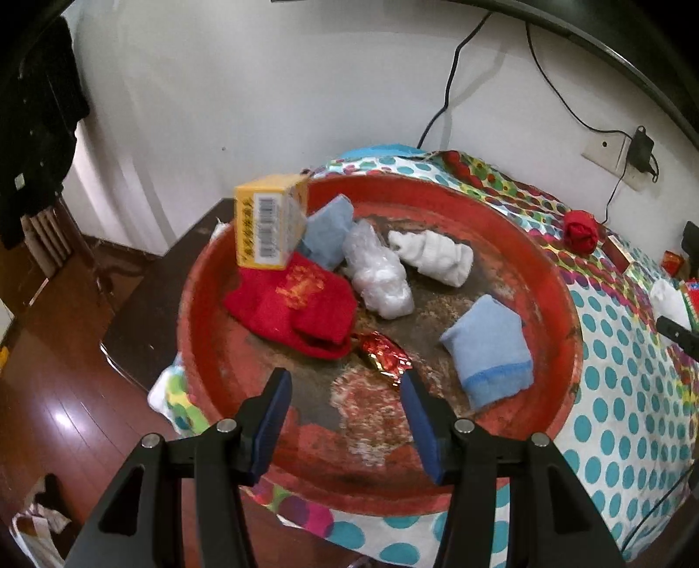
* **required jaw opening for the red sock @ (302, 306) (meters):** 0.06
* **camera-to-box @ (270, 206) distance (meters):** 0.14
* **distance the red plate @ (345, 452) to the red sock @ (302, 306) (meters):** 0.09
